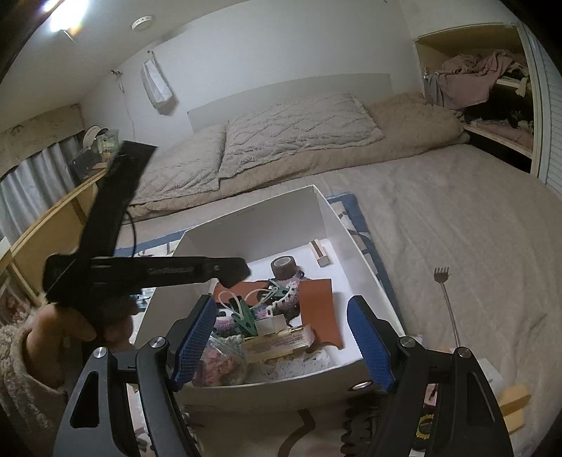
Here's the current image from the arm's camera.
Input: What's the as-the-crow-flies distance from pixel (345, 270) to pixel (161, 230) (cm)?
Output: 70.6
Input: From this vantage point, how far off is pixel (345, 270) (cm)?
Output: 31.4
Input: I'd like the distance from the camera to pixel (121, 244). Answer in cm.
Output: 73.3
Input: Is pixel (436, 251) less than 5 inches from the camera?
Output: no
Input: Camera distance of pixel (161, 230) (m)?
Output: 0.738
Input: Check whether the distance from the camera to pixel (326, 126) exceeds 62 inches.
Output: no
